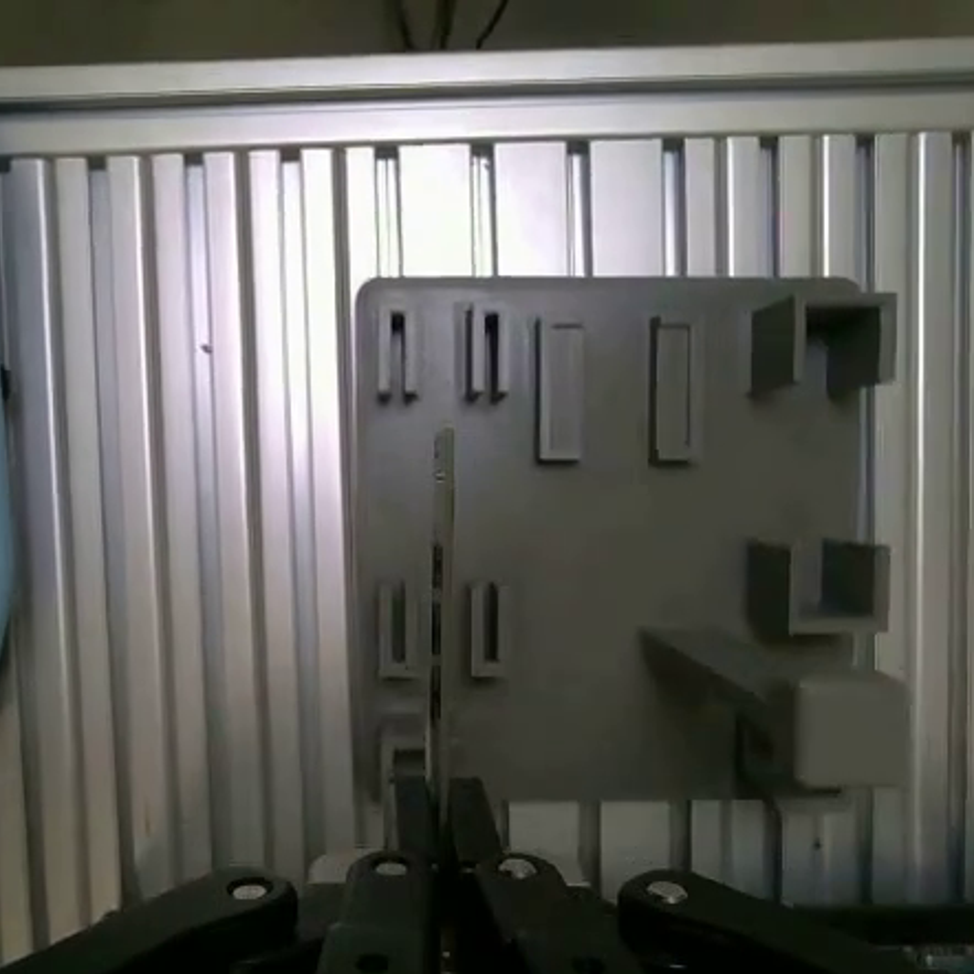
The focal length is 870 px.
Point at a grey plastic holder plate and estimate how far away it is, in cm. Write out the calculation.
Pixel: (657, 430)
Opposite edges: (623, 280), (623, 796)
Span in pixels = 796 - 280 = 516 px
True span ~ 21.4 cm
Depth = focal length * true span / span in pixels = 870 * 21.4 / 516 = 36.1 cm
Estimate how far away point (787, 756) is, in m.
0.228
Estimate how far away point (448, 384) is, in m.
0.354
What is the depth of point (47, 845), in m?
0.370
